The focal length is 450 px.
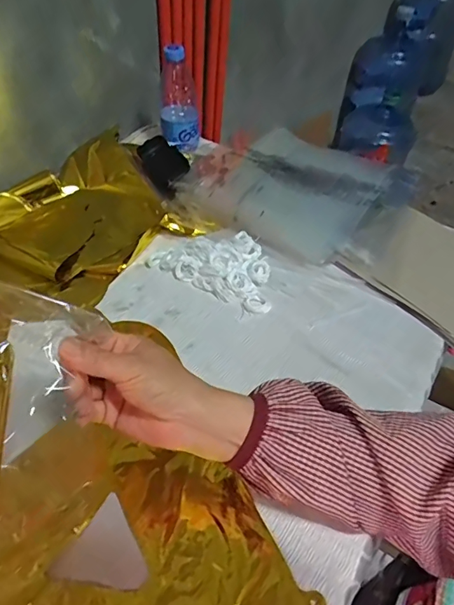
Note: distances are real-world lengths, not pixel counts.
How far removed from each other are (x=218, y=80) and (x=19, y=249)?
0.586 meters

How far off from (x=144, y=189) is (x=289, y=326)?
313mm

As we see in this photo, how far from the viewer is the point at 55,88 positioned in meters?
0.641

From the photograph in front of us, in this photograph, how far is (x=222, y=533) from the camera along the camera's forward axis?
1.198 ft

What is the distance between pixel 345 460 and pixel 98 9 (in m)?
0.675

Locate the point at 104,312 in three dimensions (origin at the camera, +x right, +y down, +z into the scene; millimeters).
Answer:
(-145, 12, 535)

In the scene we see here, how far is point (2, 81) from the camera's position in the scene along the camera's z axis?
57.4cm

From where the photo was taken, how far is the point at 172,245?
605 millimetres

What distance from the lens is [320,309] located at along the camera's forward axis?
541 mm

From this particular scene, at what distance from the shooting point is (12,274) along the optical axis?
0.567 metres

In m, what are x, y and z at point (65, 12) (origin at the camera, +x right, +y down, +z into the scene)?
(-0.212, -0.380, 0.592)

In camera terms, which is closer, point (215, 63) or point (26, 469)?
point (26, 469)

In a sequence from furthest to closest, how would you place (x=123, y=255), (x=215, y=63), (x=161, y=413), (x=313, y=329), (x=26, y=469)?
(x=215, y=63), (x=123, y=255), (x=313, y=329), (x=26, y=469), (x=161, y=413)

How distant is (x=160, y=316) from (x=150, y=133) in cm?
40.0

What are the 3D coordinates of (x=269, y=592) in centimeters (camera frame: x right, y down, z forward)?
(3.1, 21.4, 33.3)

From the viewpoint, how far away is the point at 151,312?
541 mm

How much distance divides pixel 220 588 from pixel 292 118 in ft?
4.756

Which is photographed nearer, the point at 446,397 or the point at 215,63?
the point at 215,63

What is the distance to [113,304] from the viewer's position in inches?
21.45

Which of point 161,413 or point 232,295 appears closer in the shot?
point 161,413

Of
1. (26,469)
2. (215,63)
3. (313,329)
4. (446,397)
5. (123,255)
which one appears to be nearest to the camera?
(26,469)

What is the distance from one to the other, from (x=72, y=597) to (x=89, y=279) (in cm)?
35.0

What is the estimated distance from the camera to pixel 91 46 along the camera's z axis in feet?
2.177
